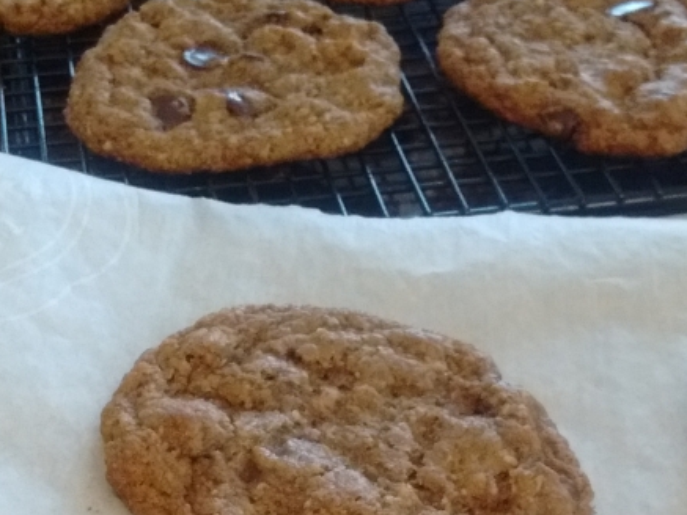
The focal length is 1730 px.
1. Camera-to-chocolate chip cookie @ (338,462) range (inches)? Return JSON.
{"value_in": 12.4}
